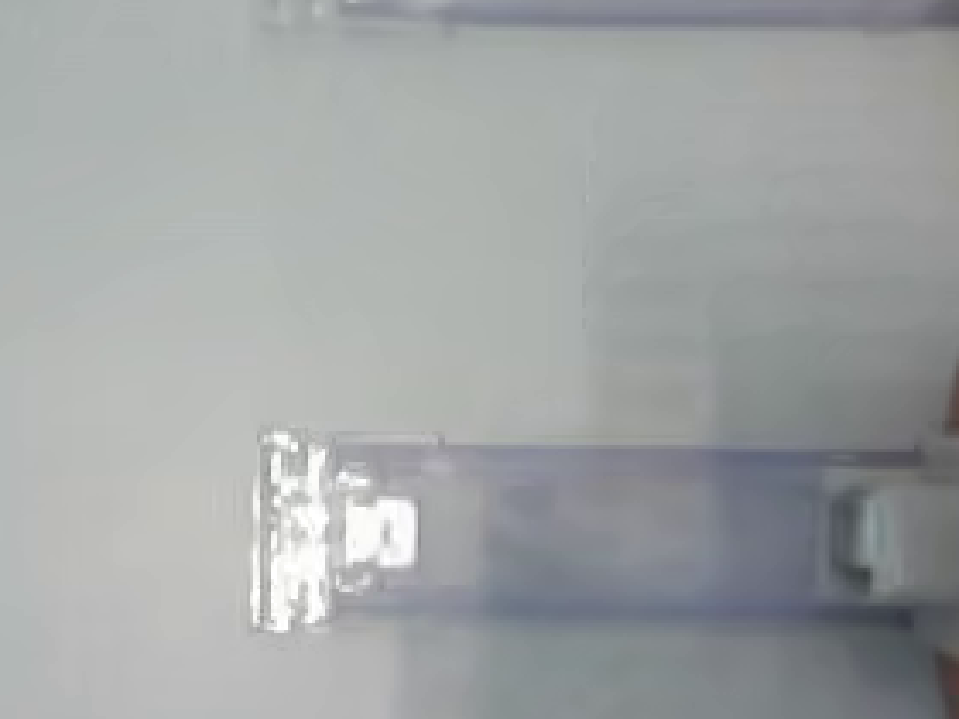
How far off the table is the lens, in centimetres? The camera is at 32.1 centimeters.
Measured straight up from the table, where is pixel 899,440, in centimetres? Its height is 0.0 centimeters.
